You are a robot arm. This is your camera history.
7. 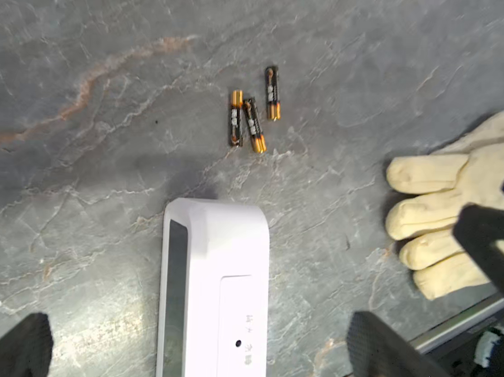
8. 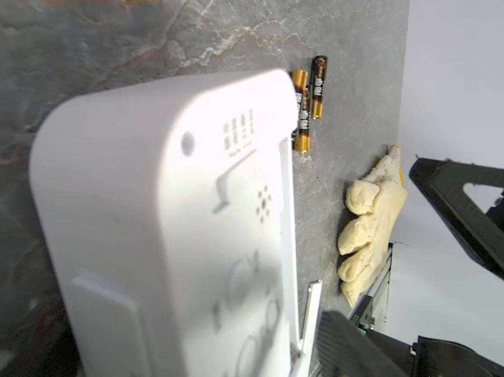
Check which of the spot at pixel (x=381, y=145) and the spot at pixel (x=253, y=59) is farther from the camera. The spot at pixel (x=381, y=145)
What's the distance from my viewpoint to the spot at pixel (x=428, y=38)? 59.8 cm
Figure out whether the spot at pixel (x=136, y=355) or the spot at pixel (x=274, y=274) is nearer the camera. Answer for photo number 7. The spot at pixel (x=136, y=355)
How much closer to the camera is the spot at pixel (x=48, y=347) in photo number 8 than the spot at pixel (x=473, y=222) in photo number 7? 5.0 cm
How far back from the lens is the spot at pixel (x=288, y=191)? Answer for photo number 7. 27.9 cm
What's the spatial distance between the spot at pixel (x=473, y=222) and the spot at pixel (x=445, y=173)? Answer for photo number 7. 25.1 cm
